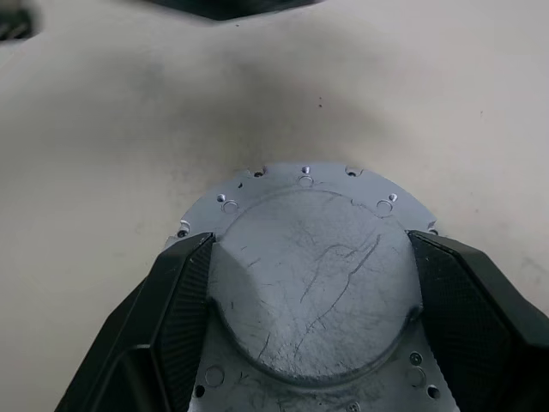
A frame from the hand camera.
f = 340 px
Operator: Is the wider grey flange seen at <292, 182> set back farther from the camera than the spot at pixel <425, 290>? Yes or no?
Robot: Yes
